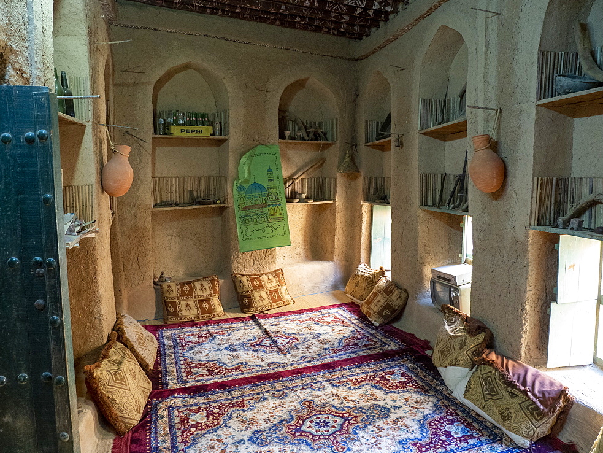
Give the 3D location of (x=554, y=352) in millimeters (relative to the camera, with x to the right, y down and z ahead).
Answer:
(1921, 951, 3182)

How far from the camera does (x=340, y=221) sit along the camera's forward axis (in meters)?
6.20

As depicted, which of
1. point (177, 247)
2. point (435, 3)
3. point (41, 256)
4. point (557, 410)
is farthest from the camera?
point (177, 247)

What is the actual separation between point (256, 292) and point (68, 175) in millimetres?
2874

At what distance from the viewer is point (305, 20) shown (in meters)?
5.38

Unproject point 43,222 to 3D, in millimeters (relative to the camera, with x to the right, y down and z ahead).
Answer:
(-979, -15, 1591)

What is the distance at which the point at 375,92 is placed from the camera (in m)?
5.91

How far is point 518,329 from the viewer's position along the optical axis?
324 cm

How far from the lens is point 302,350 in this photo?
426 centimetres

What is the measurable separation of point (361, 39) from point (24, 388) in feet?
18.7

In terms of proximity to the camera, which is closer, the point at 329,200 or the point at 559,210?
the point at 559,210

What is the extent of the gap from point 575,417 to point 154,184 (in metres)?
4.89

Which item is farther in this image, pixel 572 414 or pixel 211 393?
pixel 211 393

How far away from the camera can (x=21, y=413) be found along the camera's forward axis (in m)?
1.60

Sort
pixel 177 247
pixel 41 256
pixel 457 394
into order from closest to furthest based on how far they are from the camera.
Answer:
pixel 41 256
pixel 457 394
pixel 177 247

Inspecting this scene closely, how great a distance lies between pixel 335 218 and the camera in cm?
617

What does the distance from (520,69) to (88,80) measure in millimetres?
3186

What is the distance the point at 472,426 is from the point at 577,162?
2089 millimetres

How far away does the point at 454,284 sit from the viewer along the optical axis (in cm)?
415

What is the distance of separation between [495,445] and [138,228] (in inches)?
164

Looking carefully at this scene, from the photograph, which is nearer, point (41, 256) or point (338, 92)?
point (41, 256)

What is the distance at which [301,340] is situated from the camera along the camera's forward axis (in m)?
4.51

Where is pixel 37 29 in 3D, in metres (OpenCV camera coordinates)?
(-1.17, -0.87, 1.85)
